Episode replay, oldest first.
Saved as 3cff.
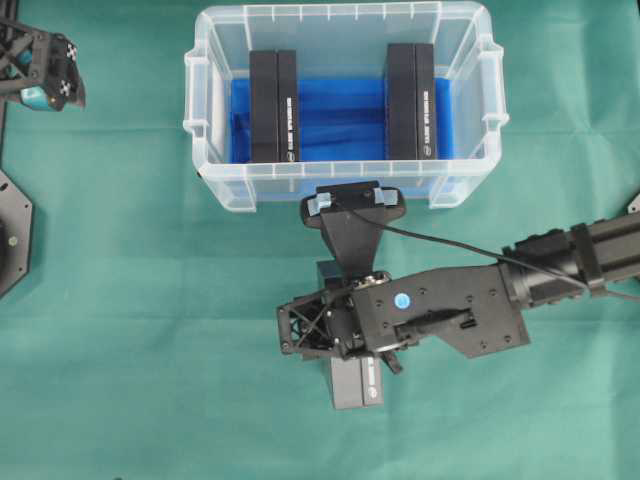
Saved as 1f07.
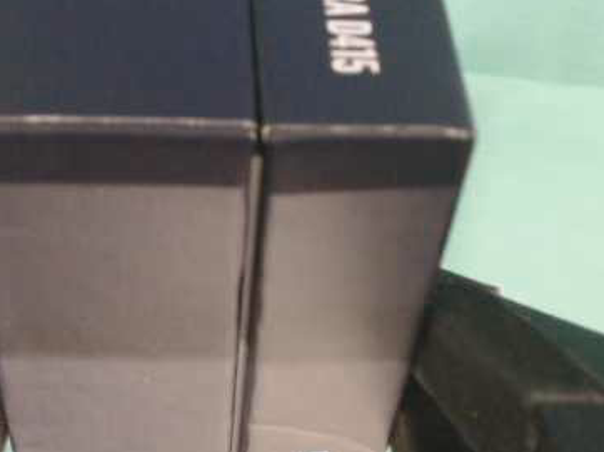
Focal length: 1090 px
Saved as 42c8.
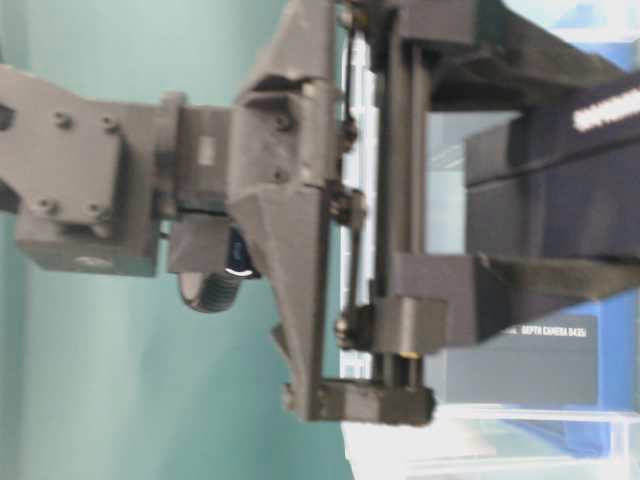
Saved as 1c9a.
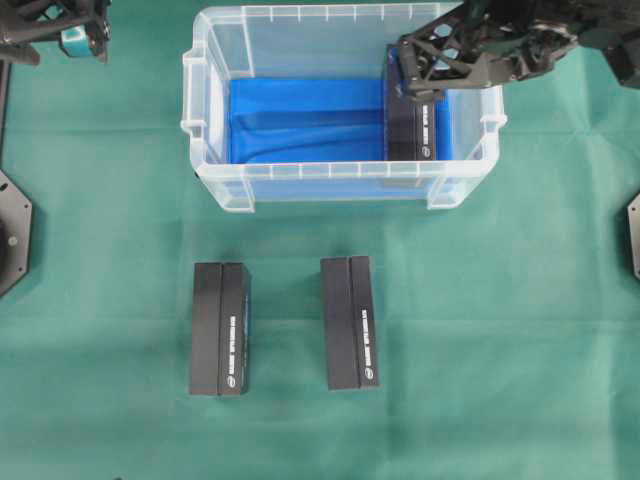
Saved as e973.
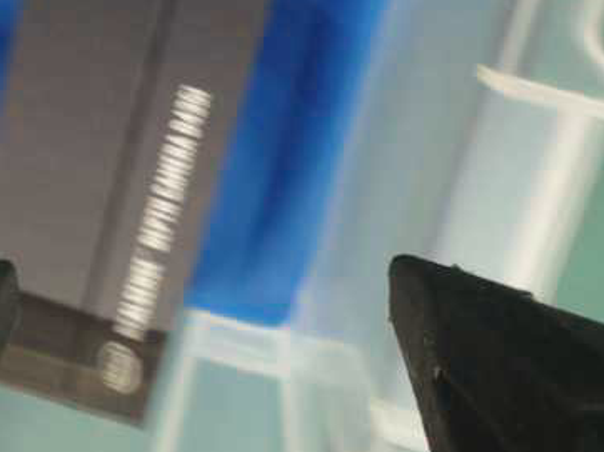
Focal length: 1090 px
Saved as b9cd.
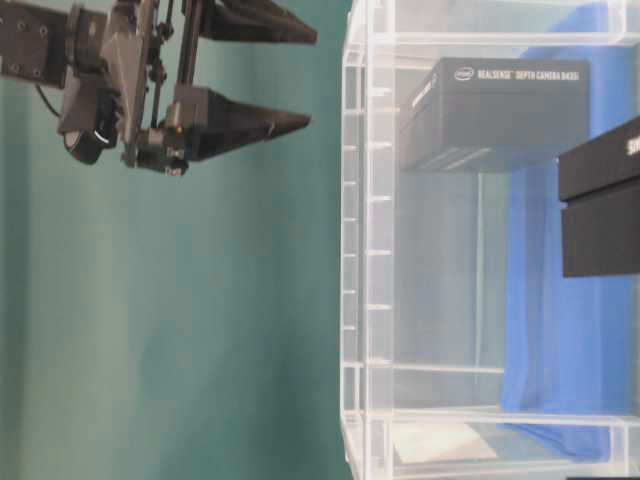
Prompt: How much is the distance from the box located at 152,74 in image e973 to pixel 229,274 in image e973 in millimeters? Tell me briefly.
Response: 123 millimeters or so.

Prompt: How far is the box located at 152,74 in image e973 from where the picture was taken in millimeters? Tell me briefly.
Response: Looks like 234 millimeters.

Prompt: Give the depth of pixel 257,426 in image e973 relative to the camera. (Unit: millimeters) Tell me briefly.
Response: Somewhere near 386 millimeters.

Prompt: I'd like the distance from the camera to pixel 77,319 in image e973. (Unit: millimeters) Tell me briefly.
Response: I'd say 249 millimeters.

